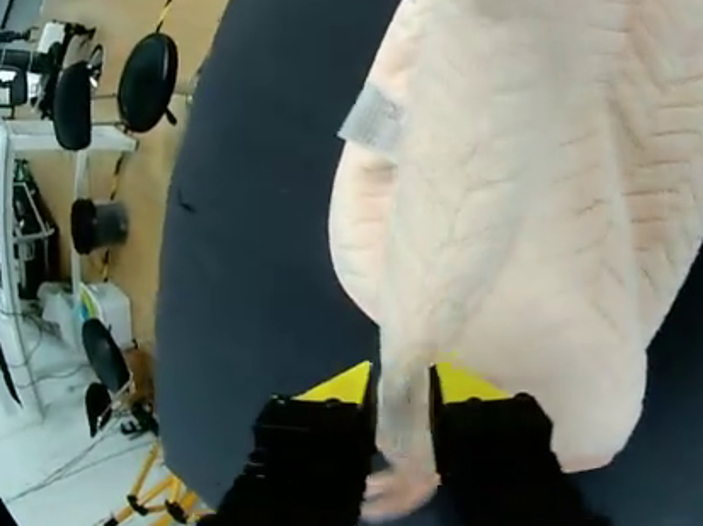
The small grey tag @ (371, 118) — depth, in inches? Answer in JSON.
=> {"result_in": 6.9}
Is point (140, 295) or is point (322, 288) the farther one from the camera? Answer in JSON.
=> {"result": "point (140, 295)"}
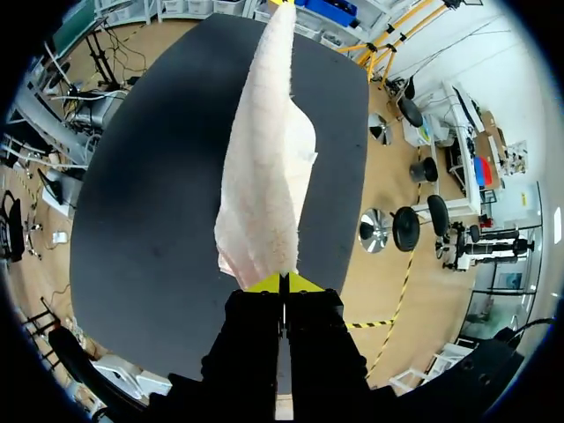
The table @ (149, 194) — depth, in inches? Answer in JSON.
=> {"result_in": 11.9}
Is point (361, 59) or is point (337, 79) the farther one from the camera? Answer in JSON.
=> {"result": "point (361, 59)"}
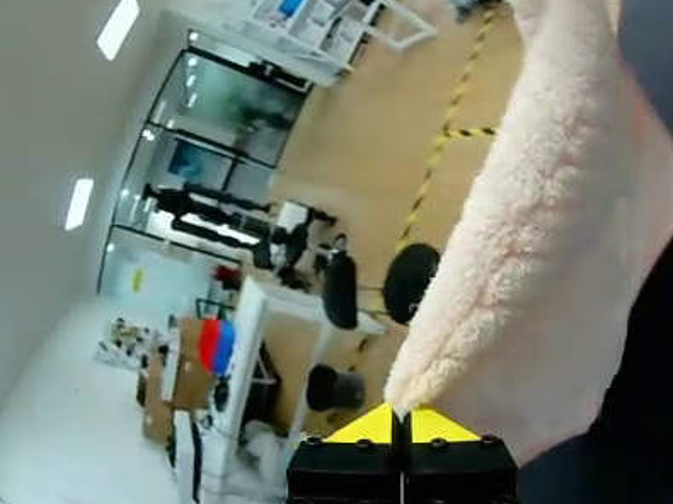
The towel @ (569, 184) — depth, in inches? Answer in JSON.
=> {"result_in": 4.6}
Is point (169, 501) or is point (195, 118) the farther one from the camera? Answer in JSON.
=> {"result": "point (195, 118)"}
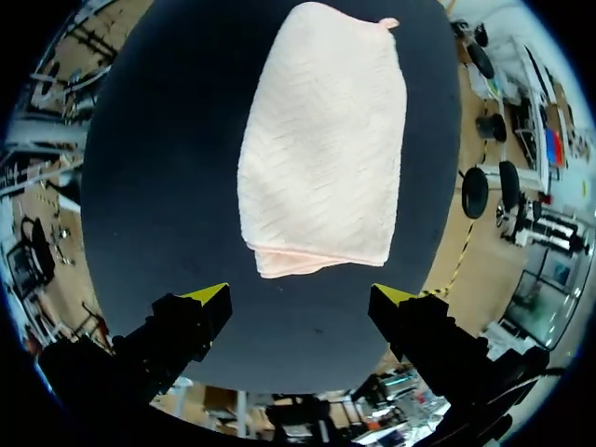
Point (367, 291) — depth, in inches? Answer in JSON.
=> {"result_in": 11.7}
